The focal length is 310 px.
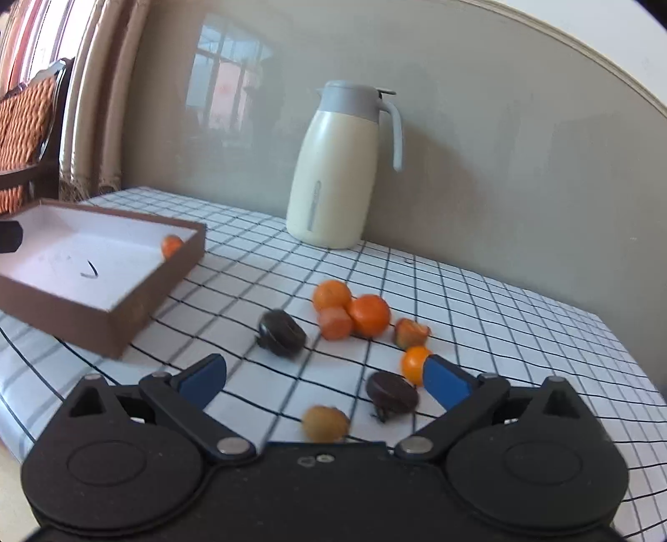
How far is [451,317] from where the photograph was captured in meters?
0.379

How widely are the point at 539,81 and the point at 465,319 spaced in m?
0.500

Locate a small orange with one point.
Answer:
(415, 363)

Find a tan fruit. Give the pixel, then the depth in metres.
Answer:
[325,423], 0.177 metres

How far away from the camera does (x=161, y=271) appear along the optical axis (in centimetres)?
25.9

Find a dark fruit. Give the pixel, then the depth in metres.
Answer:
(392,392), 0.200 metres

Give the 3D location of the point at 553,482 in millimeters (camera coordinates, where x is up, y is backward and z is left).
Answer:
(-37, -37, -42)

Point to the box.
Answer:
[104, 309]

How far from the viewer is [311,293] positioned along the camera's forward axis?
0.362 meters

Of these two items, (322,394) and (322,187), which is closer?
(322,394)

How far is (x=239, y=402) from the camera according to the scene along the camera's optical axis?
19.9cm

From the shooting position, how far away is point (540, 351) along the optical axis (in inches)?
13.34

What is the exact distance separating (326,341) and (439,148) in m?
0.436

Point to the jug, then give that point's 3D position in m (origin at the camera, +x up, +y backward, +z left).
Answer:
(334, 171), at (0.169, -0.448, -0.012)

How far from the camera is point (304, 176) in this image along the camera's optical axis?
0.469 metres

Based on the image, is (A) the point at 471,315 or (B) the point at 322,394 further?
(A) the point at 471,315

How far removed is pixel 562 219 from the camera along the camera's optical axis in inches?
19.24

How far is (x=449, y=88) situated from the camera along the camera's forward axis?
1.520ft

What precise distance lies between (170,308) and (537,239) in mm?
639

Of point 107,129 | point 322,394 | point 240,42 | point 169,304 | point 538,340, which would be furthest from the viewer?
point 107,129

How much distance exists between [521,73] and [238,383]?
0.681 metres

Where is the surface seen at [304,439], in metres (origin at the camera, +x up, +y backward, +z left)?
(-0.101, -0.184, 0.014)
